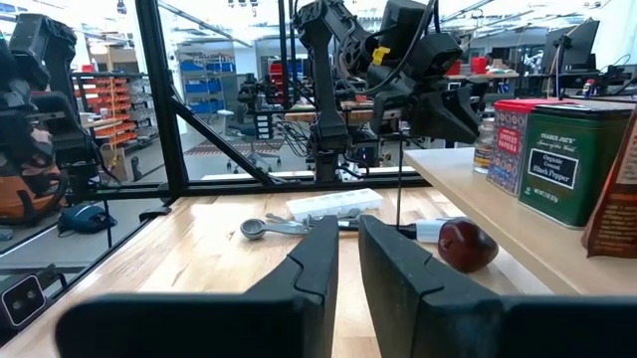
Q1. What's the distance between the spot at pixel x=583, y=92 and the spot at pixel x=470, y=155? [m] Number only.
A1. 4.19

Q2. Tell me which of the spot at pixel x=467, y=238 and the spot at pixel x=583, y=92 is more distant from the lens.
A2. spot at pixel x=583, y=92

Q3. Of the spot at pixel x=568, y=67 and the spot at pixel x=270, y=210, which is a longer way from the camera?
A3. spot at pixel x=568, y=67

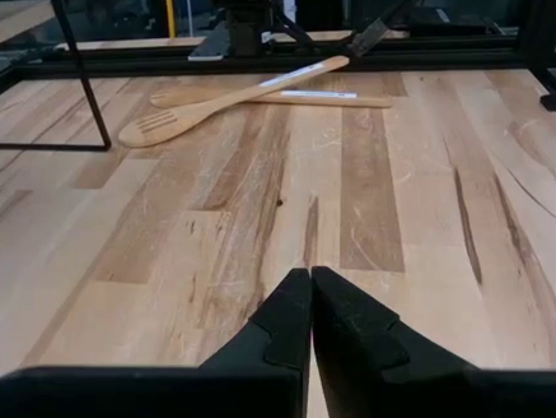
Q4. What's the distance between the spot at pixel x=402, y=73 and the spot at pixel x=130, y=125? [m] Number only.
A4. 0.35

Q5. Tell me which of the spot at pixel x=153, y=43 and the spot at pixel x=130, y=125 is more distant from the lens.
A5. spot at pixel x=153, y=43

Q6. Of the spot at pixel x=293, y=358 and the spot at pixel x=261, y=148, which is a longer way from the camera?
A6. spot at pixel x=261, y=148

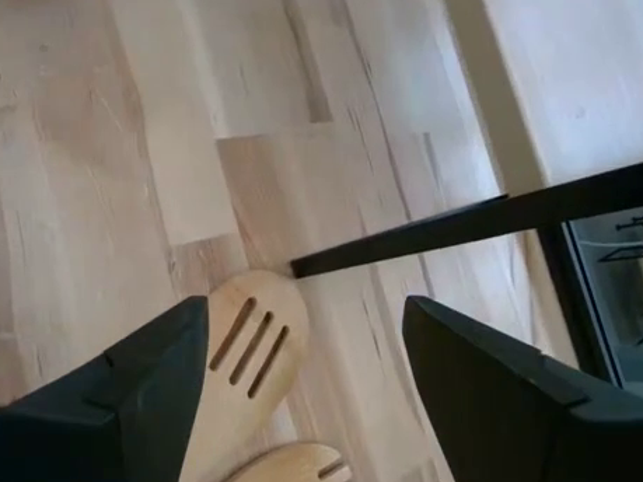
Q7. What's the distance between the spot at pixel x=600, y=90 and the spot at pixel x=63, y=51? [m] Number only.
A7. 0.23

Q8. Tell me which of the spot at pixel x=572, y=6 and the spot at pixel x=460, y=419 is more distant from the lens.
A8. spot at pixel x=572, y=6

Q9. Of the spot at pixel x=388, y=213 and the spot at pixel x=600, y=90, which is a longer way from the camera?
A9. spot at pixel x=388, y=213

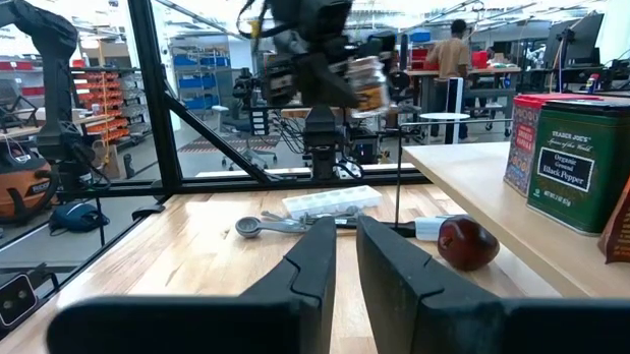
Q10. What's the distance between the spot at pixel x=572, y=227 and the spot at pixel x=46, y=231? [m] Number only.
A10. 3.62

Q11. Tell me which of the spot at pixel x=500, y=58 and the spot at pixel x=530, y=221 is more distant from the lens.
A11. spot at pixel x=500, y=58

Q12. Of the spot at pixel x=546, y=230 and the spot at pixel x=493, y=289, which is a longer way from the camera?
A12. spot at pixel x=493, y=289

